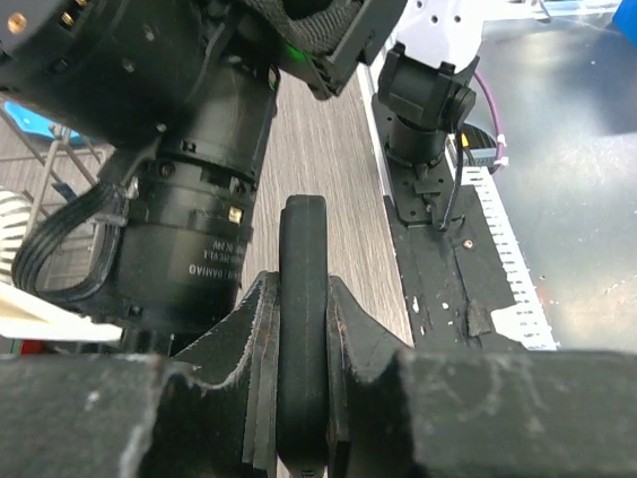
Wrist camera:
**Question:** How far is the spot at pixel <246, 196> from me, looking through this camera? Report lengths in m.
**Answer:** ~0.171 meters.

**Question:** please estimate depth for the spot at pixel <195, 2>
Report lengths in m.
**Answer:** ~0.131 meters.

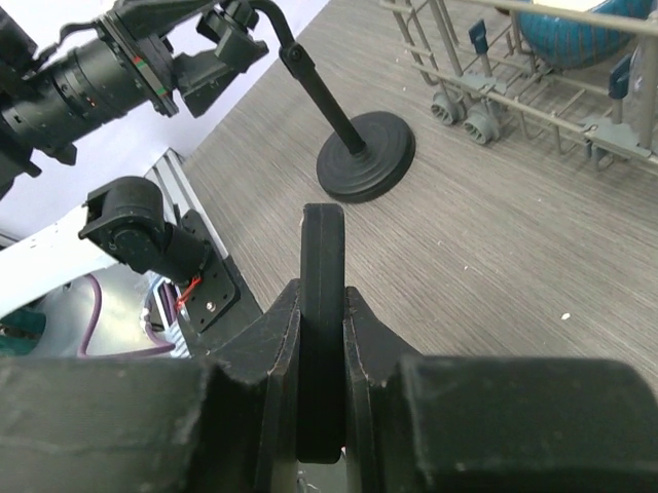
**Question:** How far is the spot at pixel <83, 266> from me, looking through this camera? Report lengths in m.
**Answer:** ~0.430 meters.

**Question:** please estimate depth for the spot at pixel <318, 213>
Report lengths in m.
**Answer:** ~0.118 meters.

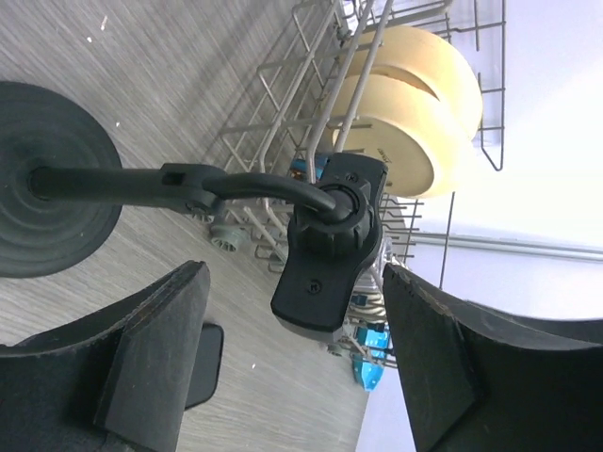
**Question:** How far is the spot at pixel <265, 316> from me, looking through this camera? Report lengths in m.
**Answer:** ~0.452 meters.

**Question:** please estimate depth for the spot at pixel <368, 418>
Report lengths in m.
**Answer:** ~0.851 meters.

